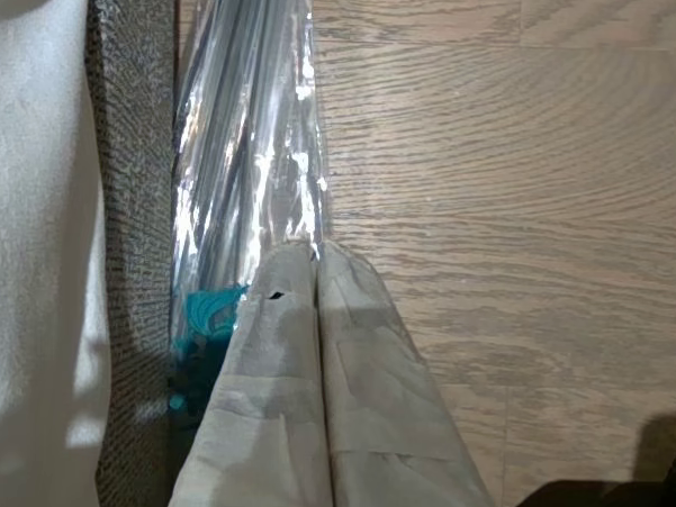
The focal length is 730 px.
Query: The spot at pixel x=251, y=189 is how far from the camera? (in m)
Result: 0.523 metres
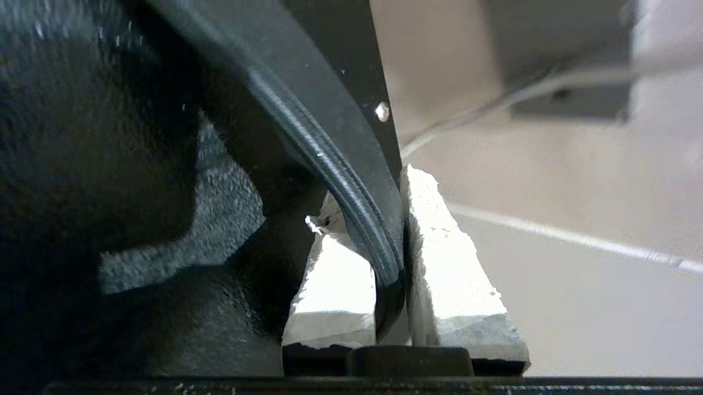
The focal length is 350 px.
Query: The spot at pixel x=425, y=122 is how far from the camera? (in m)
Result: 0.385 metres
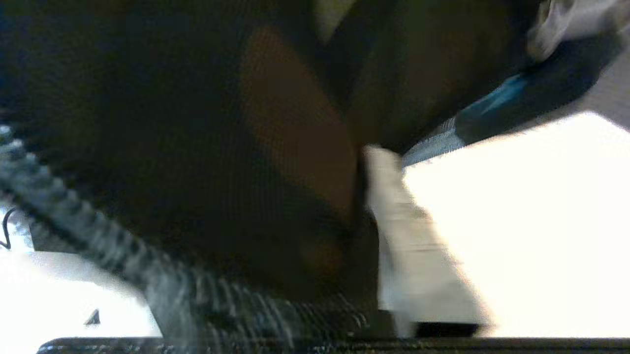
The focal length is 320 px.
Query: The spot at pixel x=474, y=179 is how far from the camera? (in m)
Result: 0.362 metres
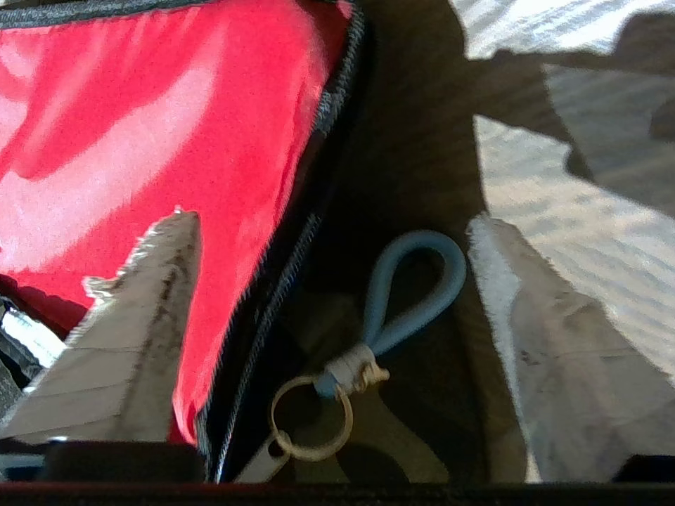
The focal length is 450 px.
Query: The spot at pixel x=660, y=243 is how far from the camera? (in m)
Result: 0.170 metres
